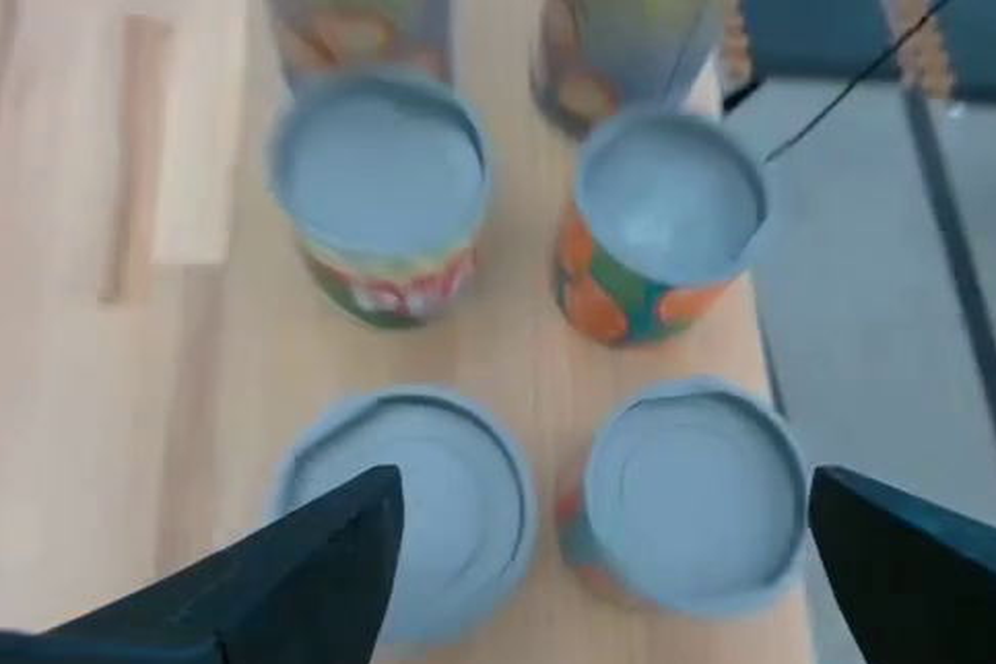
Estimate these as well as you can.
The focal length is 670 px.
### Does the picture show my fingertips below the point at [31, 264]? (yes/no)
Yes.

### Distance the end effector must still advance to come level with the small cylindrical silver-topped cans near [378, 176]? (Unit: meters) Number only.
0.104

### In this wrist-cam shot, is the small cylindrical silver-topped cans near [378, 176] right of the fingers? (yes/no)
No.

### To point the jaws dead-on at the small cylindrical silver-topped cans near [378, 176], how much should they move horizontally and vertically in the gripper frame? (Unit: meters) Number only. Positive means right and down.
(-0.061, -0.042)

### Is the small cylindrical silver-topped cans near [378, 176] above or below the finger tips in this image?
Above.

